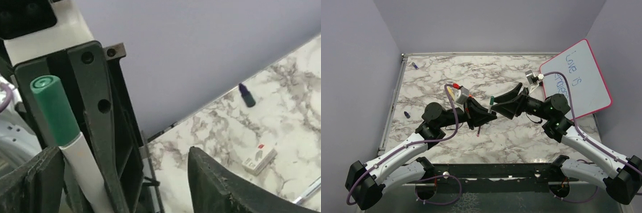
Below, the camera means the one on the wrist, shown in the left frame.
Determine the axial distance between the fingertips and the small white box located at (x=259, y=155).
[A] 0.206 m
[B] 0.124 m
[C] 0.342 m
A
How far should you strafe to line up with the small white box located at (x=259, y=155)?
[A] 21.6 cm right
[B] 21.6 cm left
A
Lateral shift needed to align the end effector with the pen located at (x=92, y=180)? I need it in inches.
0.7 in left.
